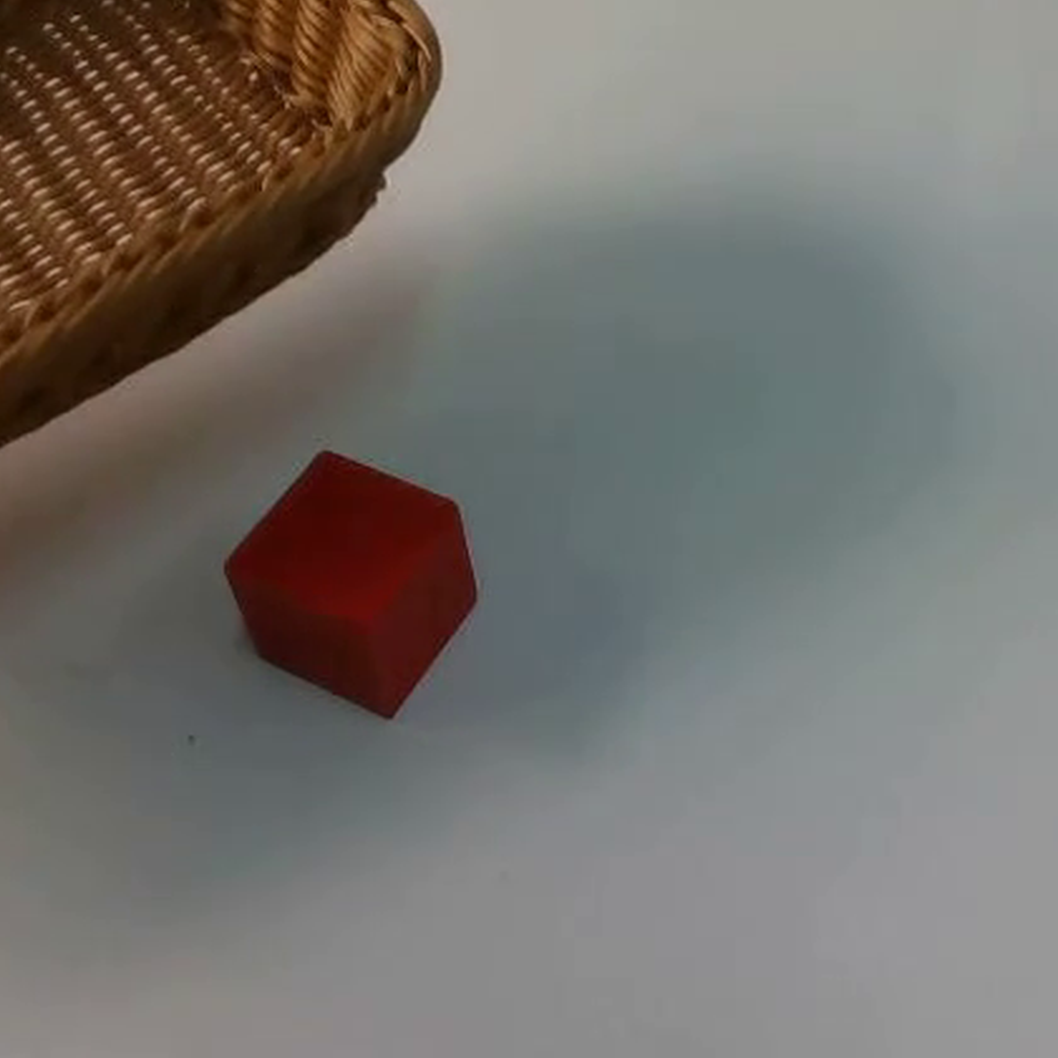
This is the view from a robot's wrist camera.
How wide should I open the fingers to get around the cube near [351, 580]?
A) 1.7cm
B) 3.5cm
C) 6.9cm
C

